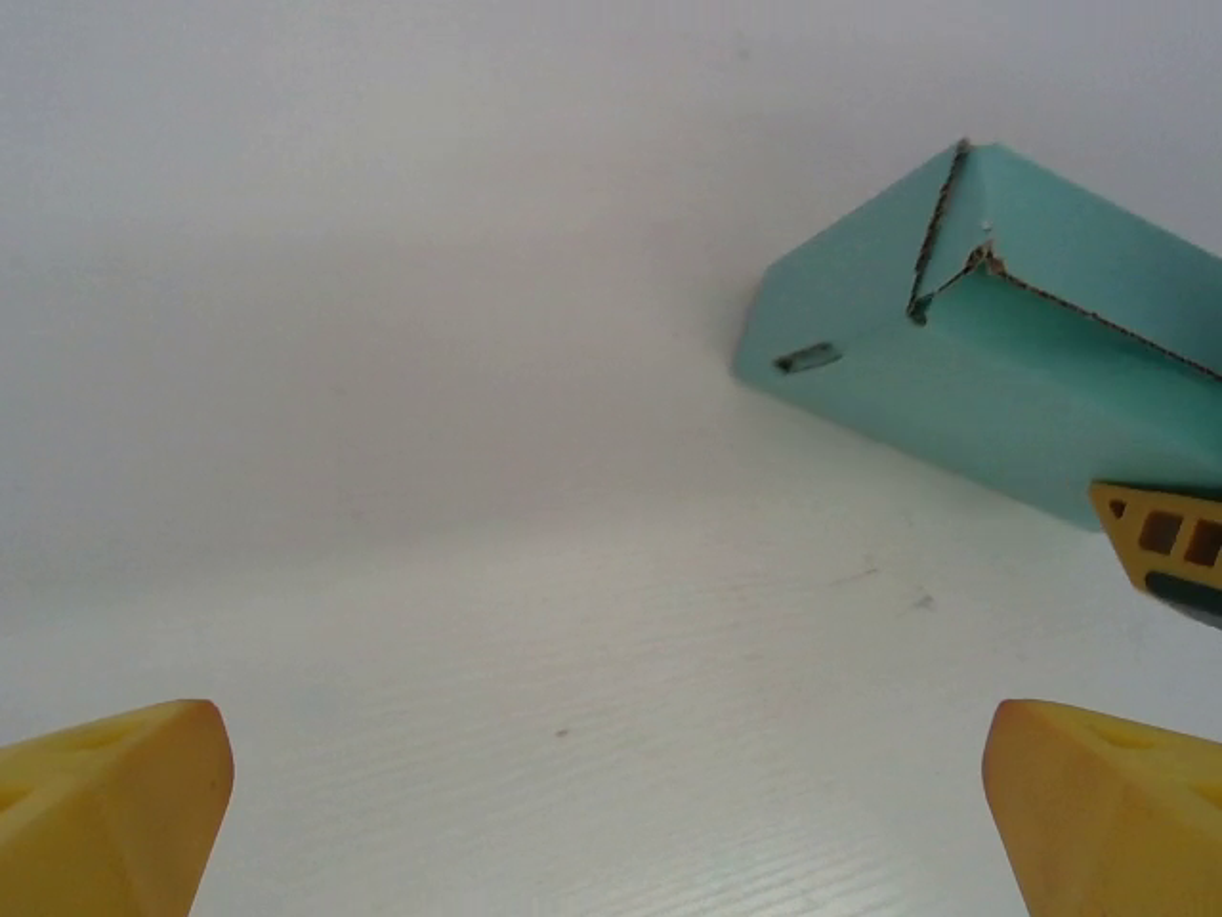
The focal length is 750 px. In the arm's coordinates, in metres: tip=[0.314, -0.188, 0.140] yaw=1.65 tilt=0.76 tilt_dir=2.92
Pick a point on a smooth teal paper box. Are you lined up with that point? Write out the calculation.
Smooth teal paper box: at (1003, 325)
Spot straight below the gripper: (497, 693)
Offset right in the picture: about 0.091 m
Offset up in the picture: about 0.078 m
Picture right, in the arm's axes = (cos(yaw), sin(yaw)) = (cos(1.65), sin(1.65)) = (-0.079, 0.997)
Picture up, in the arm's axes = (-sin(yaw), cos(yaw)) = (-0.997, -0.079)
Move = offset right * picture right + offset up * picture up = 0.091 * (-0.079, 0.997) + 0.078 * (-0.997, -0.079) = (-0.085, 0.085) m
Target = tip + move = (0.314, -0.188) + (-0.085, 0.085) = (0.229, -0.103) m
Distance to move = sqrt((-0.085)^2 + 0.085^2) = 0.120 m
Lined up (within 0.02 m)? 0.120 >= 0.02, so no
